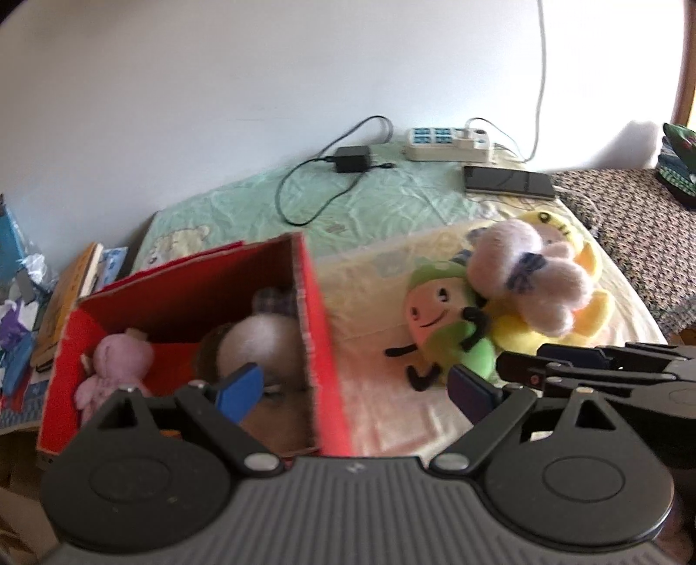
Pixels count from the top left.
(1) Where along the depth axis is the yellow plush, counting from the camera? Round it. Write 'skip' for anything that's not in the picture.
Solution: 23 cm
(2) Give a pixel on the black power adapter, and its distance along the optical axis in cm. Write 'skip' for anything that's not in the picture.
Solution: column 353, row 159, 54 cm
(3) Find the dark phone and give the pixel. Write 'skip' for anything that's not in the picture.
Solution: column 507, row 181
